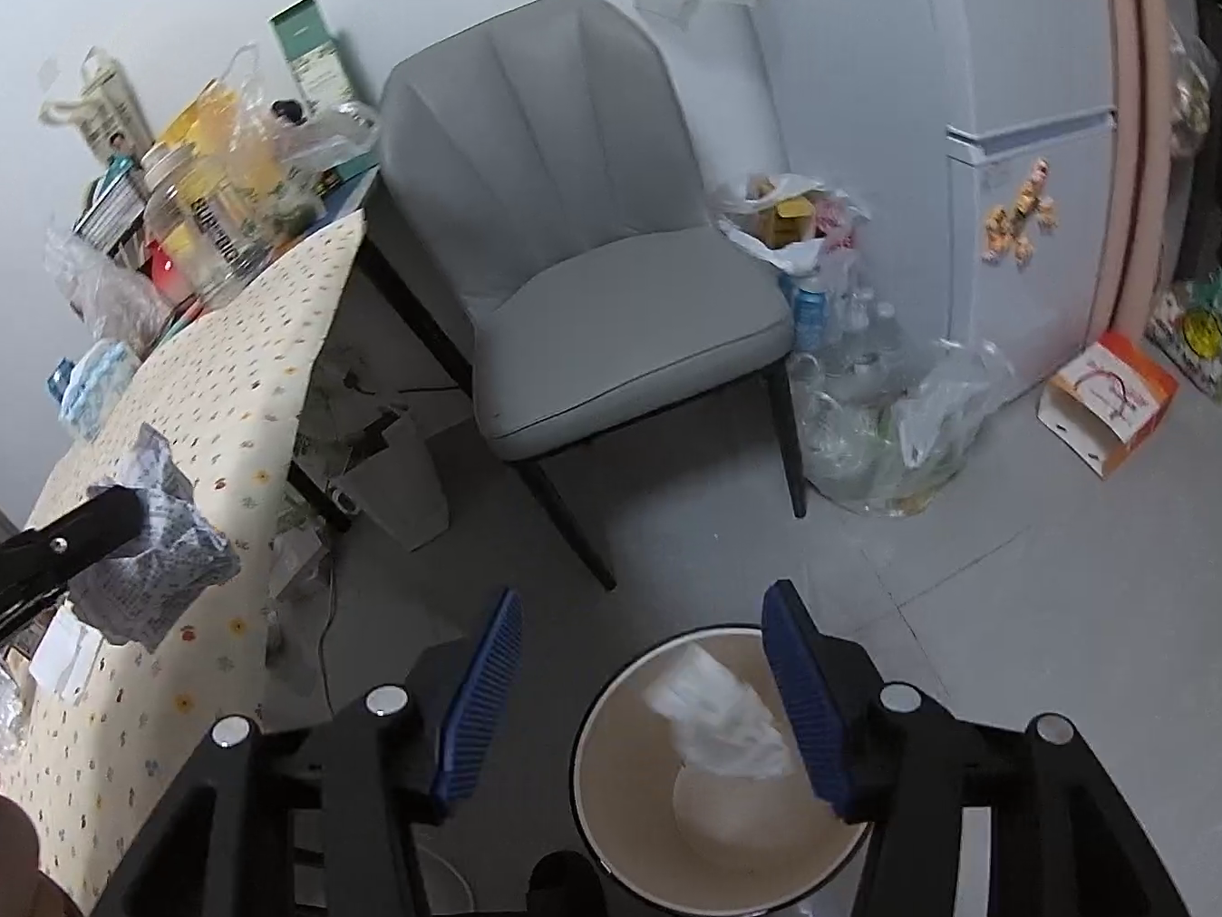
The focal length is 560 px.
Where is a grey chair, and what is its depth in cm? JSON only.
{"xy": [584, 228], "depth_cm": 90.4}
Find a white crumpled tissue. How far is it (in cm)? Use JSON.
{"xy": [723, 722], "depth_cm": 38.8}
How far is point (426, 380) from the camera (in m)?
1.222
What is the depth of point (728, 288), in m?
0.717
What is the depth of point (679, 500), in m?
1.068
